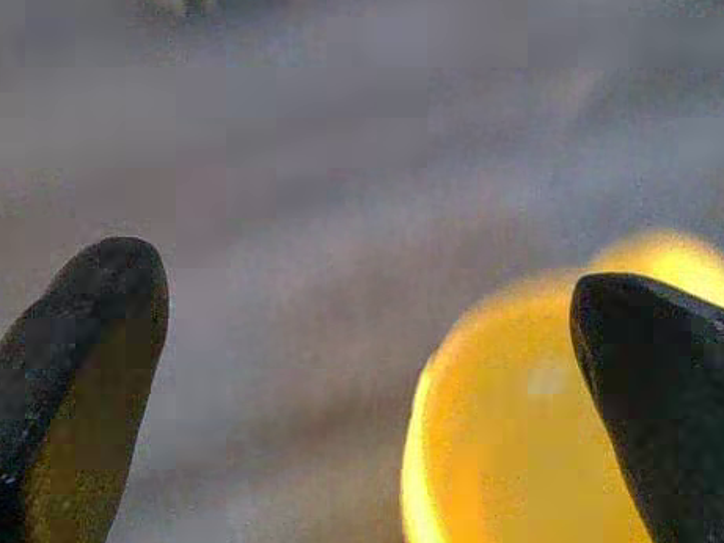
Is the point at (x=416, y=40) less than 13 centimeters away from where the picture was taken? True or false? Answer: False.
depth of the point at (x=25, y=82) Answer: About 27.9 centimeters.
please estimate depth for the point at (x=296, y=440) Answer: About 20.6 centimeters.
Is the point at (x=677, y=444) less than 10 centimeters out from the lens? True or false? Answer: True.
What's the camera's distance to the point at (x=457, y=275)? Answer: About 24.6 centimeters.
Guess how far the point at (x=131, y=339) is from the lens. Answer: About 8.3 centimeters.
